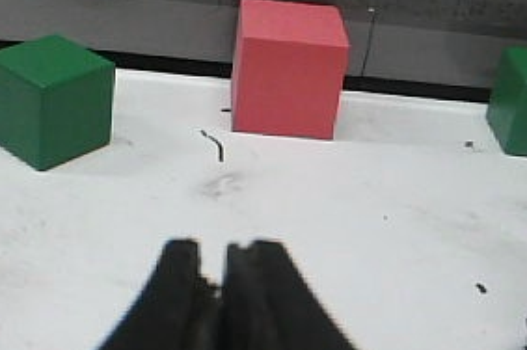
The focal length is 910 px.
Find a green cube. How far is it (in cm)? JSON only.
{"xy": [49, 88], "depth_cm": 44.5}
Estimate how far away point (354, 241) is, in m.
0.441
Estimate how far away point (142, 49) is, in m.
0.583
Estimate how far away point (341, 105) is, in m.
0.568
